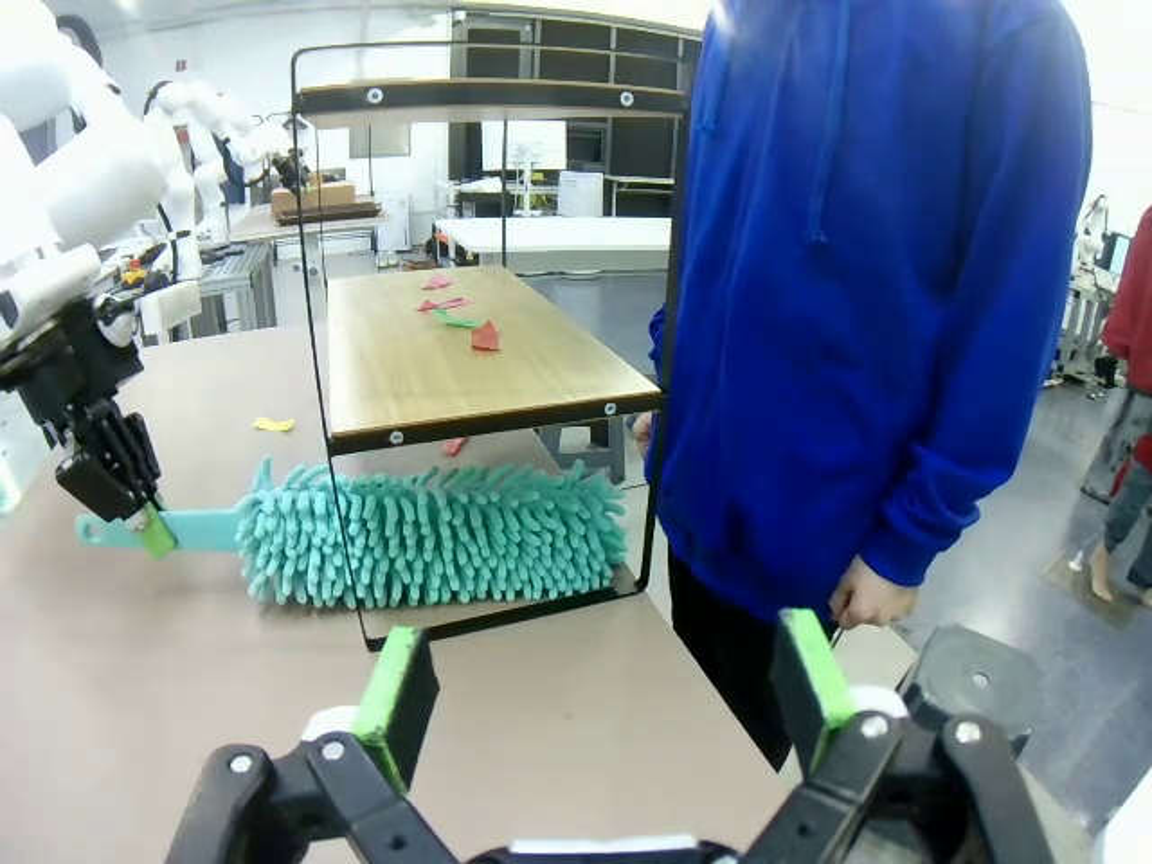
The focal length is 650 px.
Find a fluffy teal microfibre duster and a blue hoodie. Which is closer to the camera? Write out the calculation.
Fluffy teal microfibre duster: pixel (432, 535), depth ≈ 44.4 cm
Blue hoodie: pixel (864, 269), depth ≈ 37.8 cm
Comparison: 37.8 < 44.4
Closer to the camera: blue hoodie
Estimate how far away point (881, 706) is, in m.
0.10
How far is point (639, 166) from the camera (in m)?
6.87
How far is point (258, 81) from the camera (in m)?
4.96
